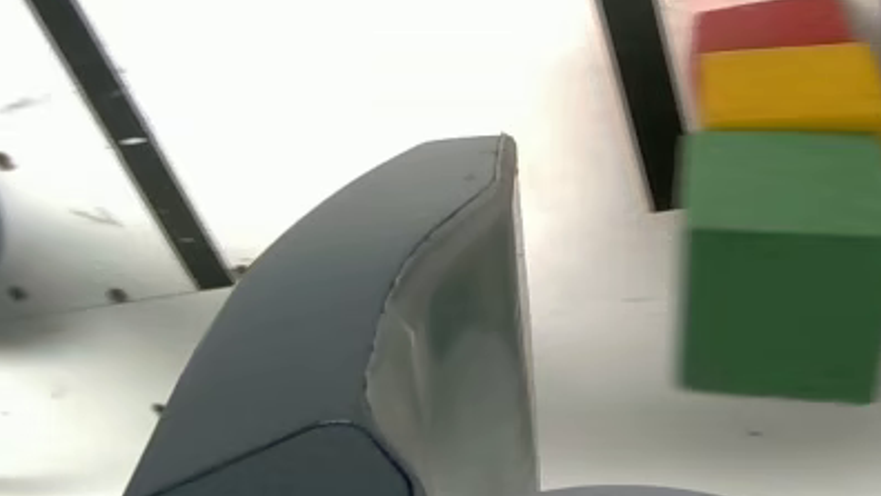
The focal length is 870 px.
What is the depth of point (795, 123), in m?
0.184
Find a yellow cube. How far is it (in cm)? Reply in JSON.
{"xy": [797, 90], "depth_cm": 19.4}
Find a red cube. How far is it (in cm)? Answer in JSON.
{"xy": [768, 23], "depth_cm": 23.6}
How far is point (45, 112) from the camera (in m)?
0.322
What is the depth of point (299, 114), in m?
0.301
